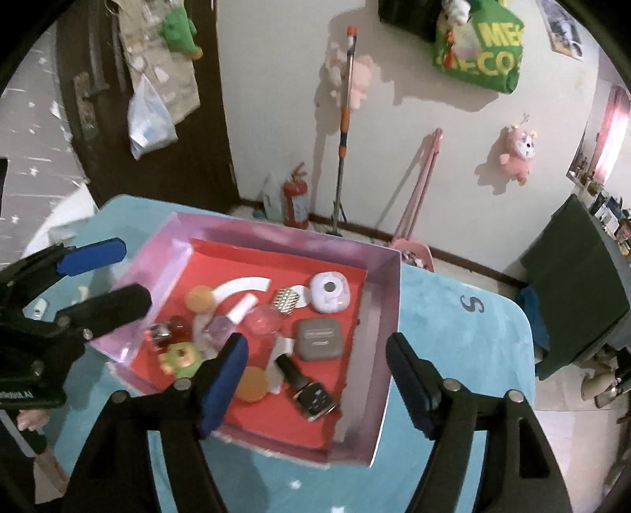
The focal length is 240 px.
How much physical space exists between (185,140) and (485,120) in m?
1.32

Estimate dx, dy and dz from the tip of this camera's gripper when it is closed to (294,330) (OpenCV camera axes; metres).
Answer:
(-0.026, 0.029, 0.146)

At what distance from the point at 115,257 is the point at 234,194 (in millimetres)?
1459

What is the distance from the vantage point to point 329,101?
864 mm

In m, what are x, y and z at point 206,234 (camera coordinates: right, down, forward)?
(-0.159, -0.056, 0.322)

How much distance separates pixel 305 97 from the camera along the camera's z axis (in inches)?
34.65

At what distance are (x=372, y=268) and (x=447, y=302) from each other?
12.4cm

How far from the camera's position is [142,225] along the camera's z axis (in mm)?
392

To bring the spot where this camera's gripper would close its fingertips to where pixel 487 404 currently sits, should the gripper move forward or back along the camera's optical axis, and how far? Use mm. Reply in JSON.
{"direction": "back", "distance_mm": 67}

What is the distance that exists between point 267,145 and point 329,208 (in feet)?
1.65

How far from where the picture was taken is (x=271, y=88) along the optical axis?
2.874 feet

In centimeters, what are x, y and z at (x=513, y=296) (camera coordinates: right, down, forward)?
(125.4, 14.2, 115.3)

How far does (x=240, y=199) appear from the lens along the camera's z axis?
1520 mm

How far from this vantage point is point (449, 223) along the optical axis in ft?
3.65

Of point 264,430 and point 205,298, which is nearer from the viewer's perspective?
point 264,430

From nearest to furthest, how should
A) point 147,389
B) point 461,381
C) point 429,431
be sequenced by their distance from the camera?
point 429,431 → point 147,389 → point 461,381

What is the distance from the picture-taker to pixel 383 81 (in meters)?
0.71

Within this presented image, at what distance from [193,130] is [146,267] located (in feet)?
3.26

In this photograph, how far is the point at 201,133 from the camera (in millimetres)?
962

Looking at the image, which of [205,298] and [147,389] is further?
[205,298]

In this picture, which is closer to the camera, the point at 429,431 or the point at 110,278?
the point at 429,431

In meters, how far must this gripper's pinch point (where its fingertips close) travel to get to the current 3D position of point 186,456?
0.09

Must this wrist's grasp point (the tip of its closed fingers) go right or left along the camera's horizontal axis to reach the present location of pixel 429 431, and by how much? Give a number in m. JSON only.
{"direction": "right", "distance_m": 0.038}

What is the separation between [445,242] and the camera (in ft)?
3.97

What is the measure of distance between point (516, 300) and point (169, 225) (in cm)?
167.4

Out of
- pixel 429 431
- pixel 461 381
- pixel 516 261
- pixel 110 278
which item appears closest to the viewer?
pixel 429 431

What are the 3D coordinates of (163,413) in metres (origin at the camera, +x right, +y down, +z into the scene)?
(-0.052, 0.048, 0.060)
